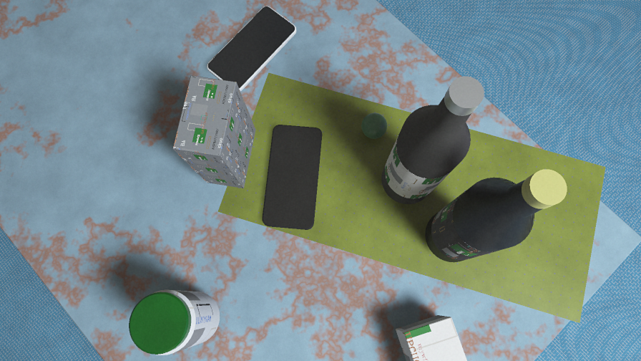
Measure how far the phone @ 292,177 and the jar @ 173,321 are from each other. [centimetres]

26.9 cm

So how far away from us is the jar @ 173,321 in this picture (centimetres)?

50.4 cm

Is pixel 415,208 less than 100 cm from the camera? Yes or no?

yes

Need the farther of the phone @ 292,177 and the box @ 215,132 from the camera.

the phone

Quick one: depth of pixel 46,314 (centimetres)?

156.9 cm

